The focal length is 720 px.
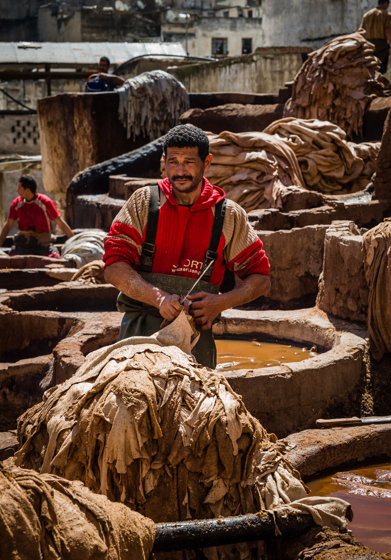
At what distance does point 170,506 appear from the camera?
2295 mm

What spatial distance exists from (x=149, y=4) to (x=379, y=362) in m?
37.2

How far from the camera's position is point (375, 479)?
3223mm

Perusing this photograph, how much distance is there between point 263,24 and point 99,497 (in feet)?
80.5

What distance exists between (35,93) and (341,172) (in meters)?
20.1

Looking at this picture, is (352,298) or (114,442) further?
(352,298)

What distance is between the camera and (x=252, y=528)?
2.14 meters

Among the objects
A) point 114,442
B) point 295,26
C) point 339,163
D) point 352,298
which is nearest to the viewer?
point 114,442

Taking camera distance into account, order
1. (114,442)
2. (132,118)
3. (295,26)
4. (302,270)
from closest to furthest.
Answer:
(114,442) → (302,270) → (132,118) → (295,26)

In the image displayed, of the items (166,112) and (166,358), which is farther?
(166,112)

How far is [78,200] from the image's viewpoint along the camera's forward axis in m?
12.2

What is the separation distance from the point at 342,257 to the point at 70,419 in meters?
3.38

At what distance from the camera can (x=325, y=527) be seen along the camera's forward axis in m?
2.25

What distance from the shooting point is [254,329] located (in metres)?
5.54

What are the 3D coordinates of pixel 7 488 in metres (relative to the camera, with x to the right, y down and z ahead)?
(-0.46, 0.51, 1.78)

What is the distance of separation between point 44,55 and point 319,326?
2390 cm

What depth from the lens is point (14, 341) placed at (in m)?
6.12

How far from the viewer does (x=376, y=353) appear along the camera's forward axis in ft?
15.3

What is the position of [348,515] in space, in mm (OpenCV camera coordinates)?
(494, 757, 2343)

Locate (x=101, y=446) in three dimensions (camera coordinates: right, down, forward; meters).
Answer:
(-0.30, 0.52, 2.27)

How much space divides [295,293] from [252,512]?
435 centimetres

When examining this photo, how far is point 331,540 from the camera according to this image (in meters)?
2.20
